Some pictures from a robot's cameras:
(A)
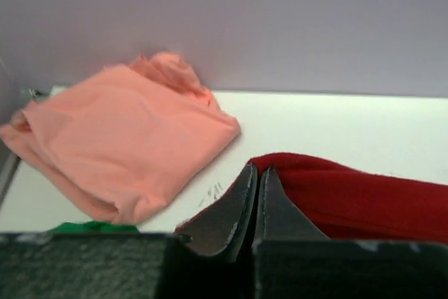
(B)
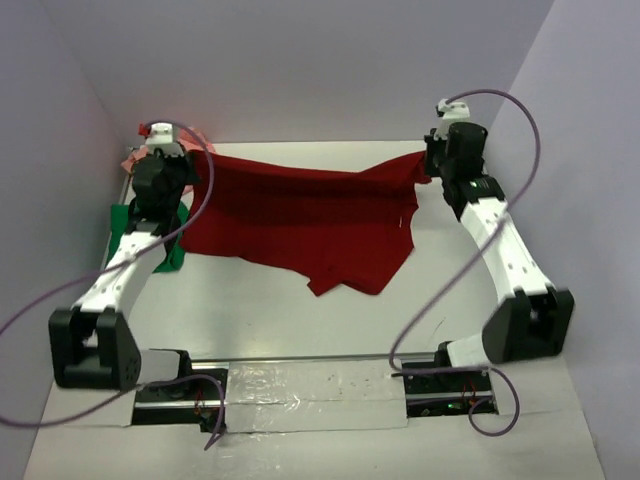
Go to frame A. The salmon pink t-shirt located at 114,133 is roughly 22.7cm across.
